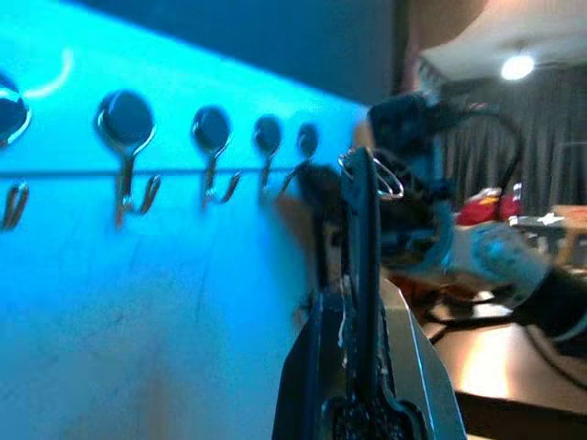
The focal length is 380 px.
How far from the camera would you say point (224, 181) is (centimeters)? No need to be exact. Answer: Roughly 18 centimeters
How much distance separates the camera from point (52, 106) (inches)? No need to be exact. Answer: Roughly 5 inches
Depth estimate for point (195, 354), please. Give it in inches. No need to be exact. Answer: Roughly 7 inches
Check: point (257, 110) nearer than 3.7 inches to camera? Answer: No
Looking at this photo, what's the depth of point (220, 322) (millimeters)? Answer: Roughly 184 millimeters
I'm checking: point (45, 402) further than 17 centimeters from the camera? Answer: No
